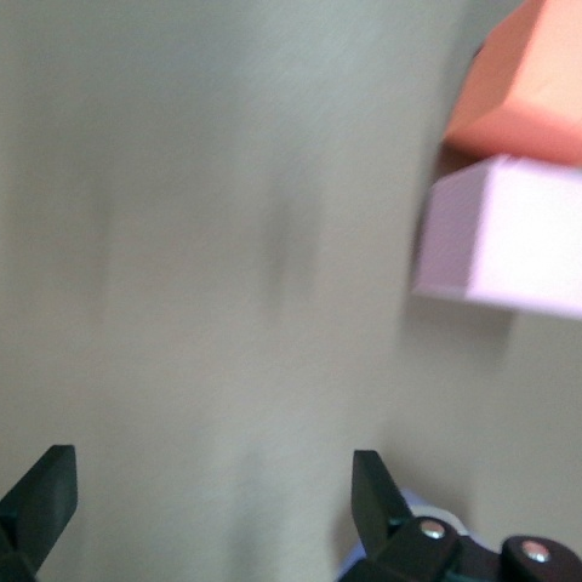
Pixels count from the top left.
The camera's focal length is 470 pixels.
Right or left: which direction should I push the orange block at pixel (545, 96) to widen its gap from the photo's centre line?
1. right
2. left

1

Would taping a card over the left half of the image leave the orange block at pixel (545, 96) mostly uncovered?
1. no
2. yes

2

